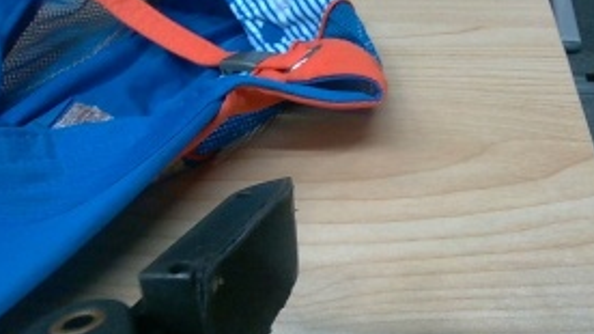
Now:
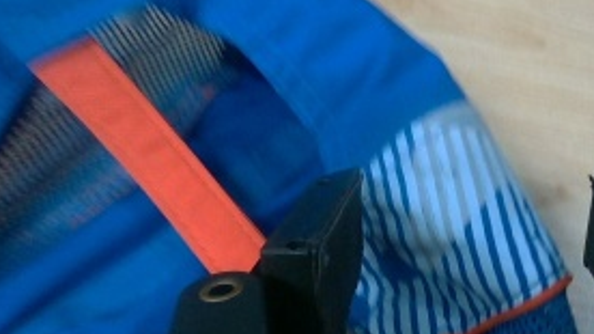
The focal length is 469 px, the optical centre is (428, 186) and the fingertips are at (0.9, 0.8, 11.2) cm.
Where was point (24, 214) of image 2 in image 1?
[40, 68]
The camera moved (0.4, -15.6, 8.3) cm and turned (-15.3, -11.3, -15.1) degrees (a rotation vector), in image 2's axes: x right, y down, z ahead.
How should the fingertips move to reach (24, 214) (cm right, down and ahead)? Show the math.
In image 1: (40, 68)
Lens distortion: small
Corrected for the turn = (40, 68) rotated by (15.3, 11.3, 15.1) degrees = (195, -141)
Disparity in y = -141 - 214 = -355 px
Pixels from centre = -141 - 186 = -327 px
Depth = (focal length * move down - pixels from centre * move ahead) / disparity = (469 * (-15.6) - (-327) * 8.3) / (-355) = (-7316.4 - (-2714.1)) / (-355) = -4602.3 / (-355) = 13.0 cm
Right of the camera = (x - centre x) * depth / focal length = (24 - 428) * 13.0 / 469 = -11.2 cm
Down from the camera = (y - centre y) * depth / focal length = (214 - 186) * 13.0 / 469 = 0.8 cm
From the fingertips = (right, down, depth) - fingertips = (-11.2, 0.8, 13.0) - (0.9, 0.8, 11.2) = (-12.1, 0.0, 1.8) cm
Between the fingers? no
